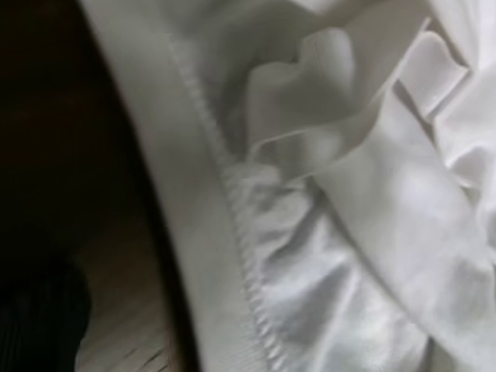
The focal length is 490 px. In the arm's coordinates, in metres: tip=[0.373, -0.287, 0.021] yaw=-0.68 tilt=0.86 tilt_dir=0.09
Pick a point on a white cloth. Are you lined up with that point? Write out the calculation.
White cloth: at (406, 21)
Where the gripper would land if it went straight down: (237, 263)
Offset right in the image ≈ 0.032 m
Offset up in the image ≈ 0.059 m
Image right, in the arm's axes = (cos(yaw), sin(yaw)) = (cos(-0.68), sin(-0.68)) = (0.778, -0.629)
Image up, in the arm's axes = (-sin(yaw), cos(yaw)) = (0.629, 0.778)
Move = offset right · image right + offset up · image up = 0.032 · (0.778, -0.629) + 0.059 · (0.629, 0.778) = (0.062, 0.026) m
Target = tip + move = (0.373, -0.287) + (0.062, 0.026) = (0.435, -0.261) m
Length of the move = √(0.062² + 0.026²) = 0.067 m
Lined up (within 0.02 m)? 0.067 ≥ 0.02, so no
